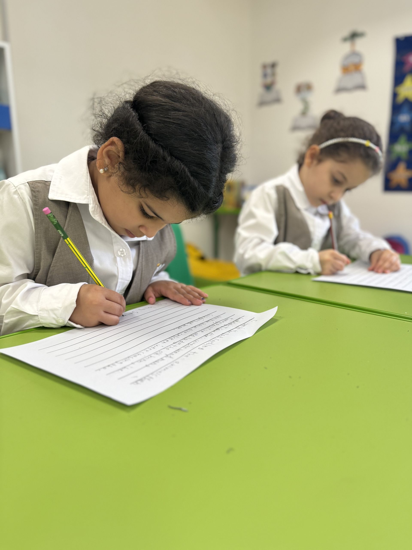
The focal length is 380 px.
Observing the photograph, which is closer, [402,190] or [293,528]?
[293,528]

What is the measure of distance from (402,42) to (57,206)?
2326 mm

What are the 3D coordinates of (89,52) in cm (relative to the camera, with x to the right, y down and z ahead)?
(-57, -108, 185)

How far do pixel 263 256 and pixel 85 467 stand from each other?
0.87 meters

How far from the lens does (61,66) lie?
5.74 feet

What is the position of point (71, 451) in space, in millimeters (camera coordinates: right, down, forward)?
(-105, 138, 298)

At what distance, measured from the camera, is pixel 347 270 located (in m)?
1.04

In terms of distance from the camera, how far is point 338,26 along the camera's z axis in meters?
2.33

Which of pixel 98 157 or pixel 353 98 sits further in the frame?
pixel 353 98

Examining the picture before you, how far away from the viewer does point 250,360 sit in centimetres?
46

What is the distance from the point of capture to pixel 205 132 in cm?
53

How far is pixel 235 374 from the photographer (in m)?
0.42

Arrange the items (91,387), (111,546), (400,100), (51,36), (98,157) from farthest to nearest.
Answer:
1. (400,100)
2. (51,36)
3. (98,157)
4. (91,387)
5. (111,546)

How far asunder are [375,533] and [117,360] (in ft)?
0.99

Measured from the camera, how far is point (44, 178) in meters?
0.65

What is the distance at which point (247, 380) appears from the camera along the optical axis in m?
0.41

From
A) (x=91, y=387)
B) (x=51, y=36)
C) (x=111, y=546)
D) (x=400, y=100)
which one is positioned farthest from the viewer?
(x=400, y=100)

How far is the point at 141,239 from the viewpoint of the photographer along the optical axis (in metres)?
0.76

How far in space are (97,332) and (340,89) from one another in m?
2.43

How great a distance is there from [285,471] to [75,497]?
0.15 metres

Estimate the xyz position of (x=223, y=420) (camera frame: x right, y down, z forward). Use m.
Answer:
(0.02, 0.13, 0.34)

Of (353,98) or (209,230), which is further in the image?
(209,230)

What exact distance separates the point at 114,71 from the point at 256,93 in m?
1.22
